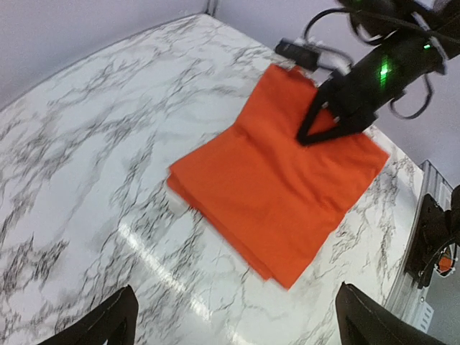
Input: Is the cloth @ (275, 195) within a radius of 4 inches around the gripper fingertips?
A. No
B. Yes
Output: A
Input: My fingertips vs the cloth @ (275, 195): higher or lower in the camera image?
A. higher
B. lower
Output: B
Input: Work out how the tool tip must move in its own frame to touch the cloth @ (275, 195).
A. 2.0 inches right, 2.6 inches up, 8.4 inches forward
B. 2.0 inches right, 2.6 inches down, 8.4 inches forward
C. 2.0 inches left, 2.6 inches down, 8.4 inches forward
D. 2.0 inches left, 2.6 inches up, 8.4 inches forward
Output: B
